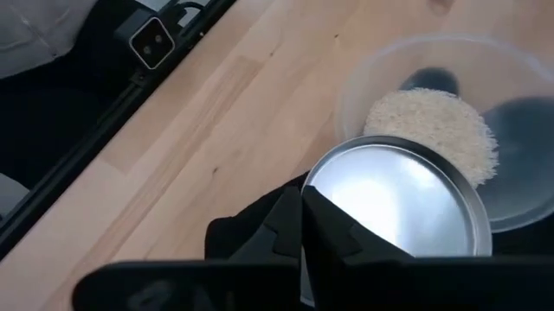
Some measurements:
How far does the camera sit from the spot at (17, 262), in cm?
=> About 26.4 centimeters
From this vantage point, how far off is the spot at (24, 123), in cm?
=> About 35.6 centimeters
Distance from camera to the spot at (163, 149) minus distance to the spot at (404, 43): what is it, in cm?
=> About 5.9 centimeters
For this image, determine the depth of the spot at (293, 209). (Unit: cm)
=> About 8.2 centimeters
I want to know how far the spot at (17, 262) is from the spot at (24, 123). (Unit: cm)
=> About 18.7 centimeters
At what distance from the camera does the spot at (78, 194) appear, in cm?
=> About 28.2 centimeters
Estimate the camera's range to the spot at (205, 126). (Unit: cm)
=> About 29.2 centimeters
